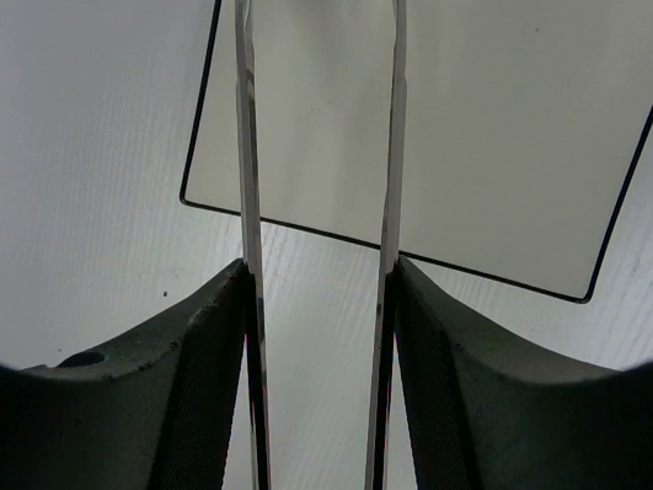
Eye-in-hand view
### Estimate the left/right move needed to align the gripper with the plate at pixel (513, 95).
Right: 4 inches

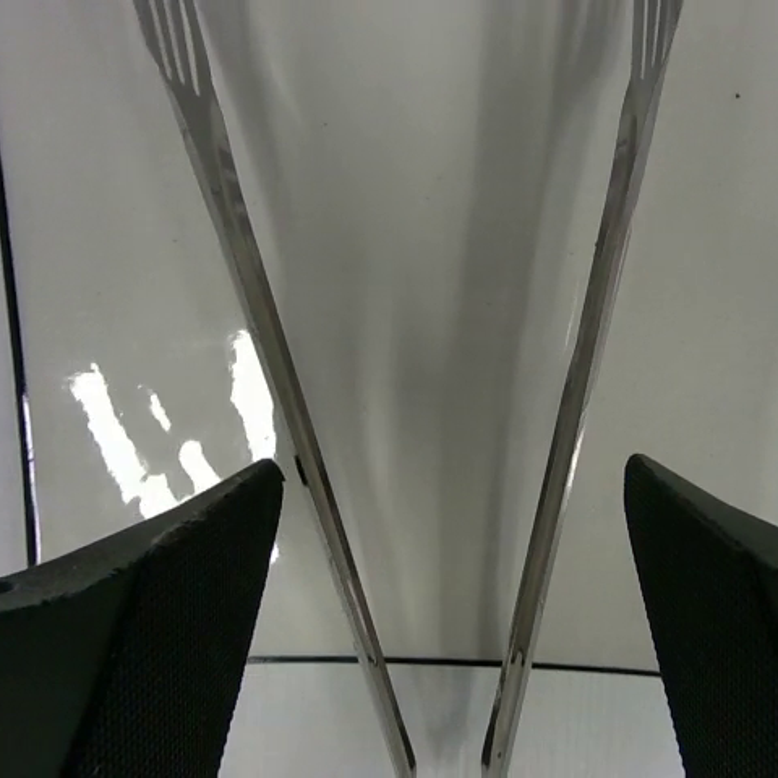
### Estimate the left/right move needed to align the gripper with the white plate at pixel (102, 243).
Left: 4 inches

